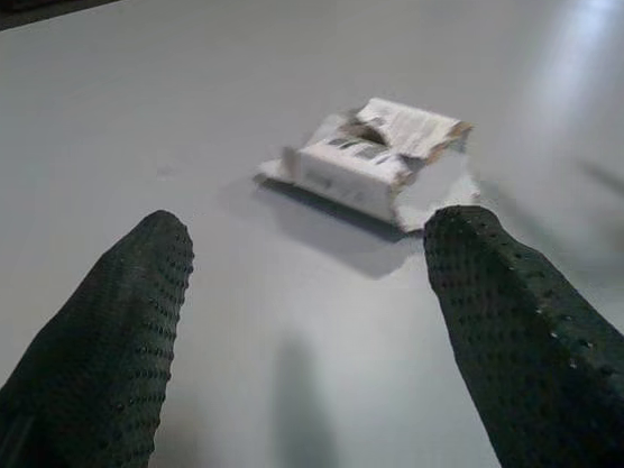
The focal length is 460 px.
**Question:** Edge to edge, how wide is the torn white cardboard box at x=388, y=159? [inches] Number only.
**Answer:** 4.0

